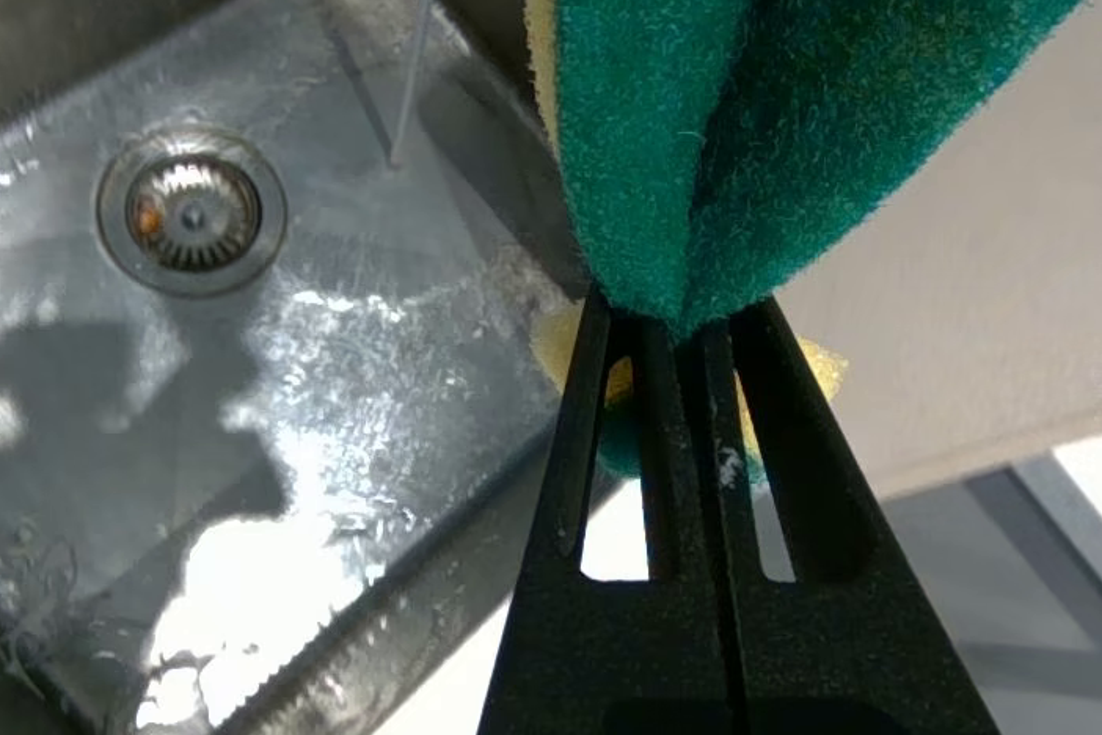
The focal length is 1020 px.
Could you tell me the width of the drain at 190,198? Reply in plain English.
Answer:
Around 11.2 centimeters, I'd say.
